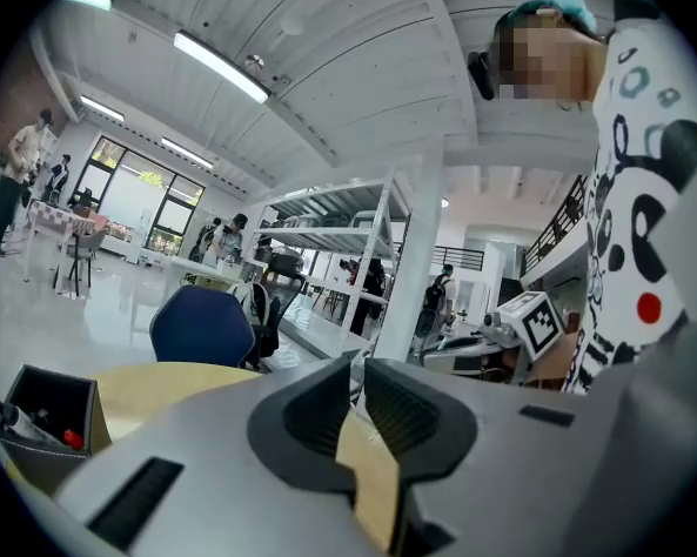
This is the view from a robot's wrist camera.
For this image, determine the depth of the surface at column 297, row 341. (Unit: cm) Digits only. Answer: 223
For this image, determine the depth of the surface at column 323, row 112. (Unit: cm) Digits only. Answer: 167
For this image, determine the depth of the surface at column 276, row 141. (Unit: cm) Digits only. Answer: 238
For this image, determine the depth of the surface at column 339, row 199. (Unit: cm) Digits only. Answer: 172
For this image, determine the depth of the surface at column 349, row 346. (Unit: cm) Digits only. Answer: 146
